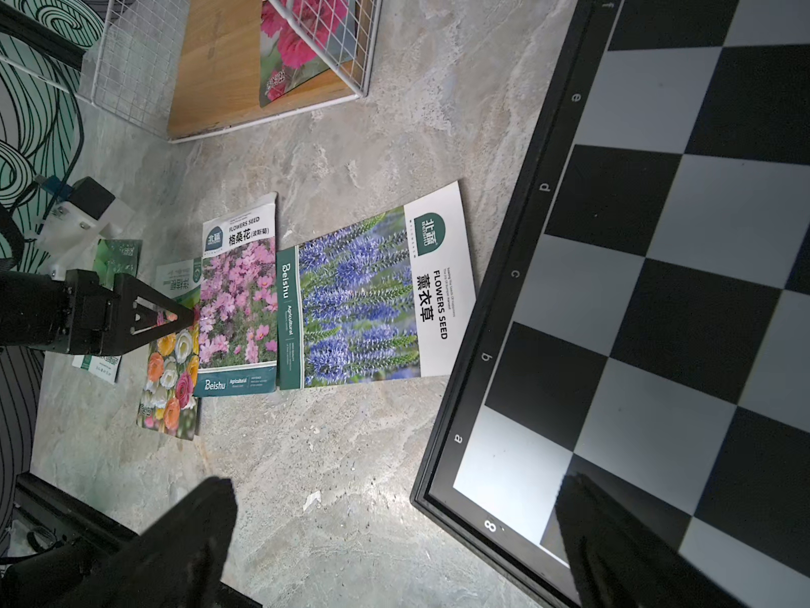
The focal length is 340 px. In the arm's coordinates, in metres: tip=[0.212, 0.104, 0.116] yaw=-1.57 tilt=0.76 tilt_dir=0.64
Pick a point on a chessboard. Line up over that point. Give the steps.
Chessboard: pixel (662, 362)
Going straight down, the gripper lands at: (472, 432)
Gap right in the image: about 0.074 m
Gap up in the image: about 0.033 m
Image right, in the arm's axes = (cos(yaw), sin(yaw)) = (cos(-1.57), sin(-1.57)) = (0.001, -1.000)
Image up, in the arm's axes = (-sin(yaw), cos(yaw)) = (1.000, 0.001)
Move = gap right * image right + gap up * image up = 0.074 * (0.001, -1.000) + 0.033 * (1.000, 0.001) = (0.033, -0.074) m
Goal = tip + move = (0.212, 0.104) + (0.033, -0.074) = (0.245, 0.030) m
Distance to move = sqrt(0.033^2 + (-0.074)^2) = 0.081 m
Lined up before moving (within 0.02 m)? 0.081 >= 0.02, so no
